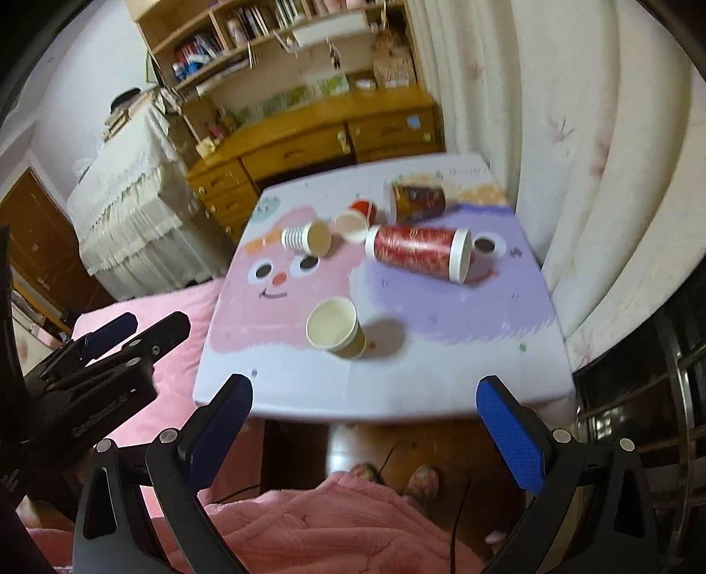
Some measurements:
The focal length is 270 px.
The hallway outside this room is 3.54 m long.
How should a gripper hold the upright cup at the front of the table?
Grip it gently by its sides so that it doesn't get crushed.
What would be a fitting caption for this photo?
A robot's-eye view of several cups scattered on a table with a cartoon-monster cover.
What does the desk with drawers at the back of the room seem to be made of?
Wood
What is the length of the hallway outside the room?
3.54 m
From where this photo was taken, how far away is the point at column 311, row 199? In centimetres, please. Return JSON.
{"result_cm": 72.6}
